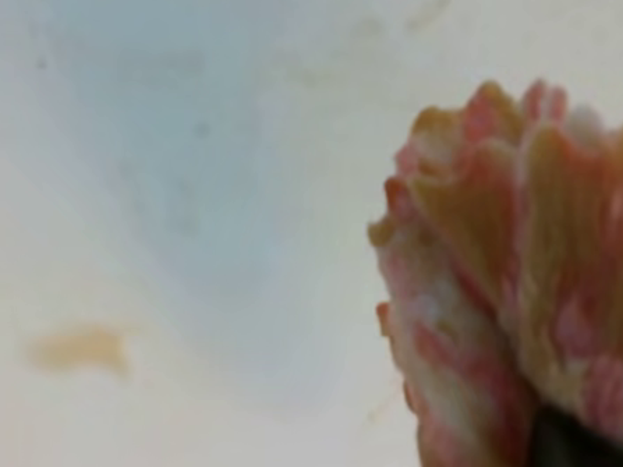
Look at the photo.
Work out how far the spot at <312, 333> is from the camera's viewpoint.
It's roughly 23.8 cm from the lens.

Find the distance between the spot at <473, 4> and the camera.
Roughly 26.7 cm.

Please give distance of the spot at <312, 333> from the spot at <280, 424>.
That's roughly 2.7 cm.

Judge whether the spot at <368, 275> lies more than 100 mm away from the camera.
yes

